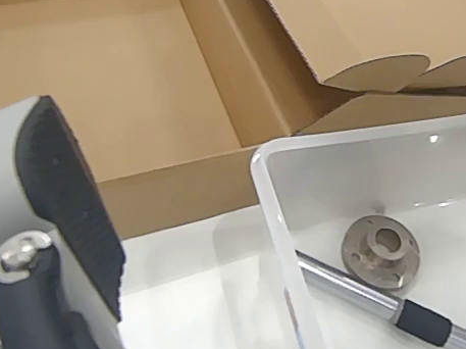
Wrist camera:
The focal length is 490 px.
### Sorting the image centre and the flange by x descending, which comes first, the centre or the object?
the object

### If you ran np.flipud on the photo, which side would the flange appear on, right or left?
right

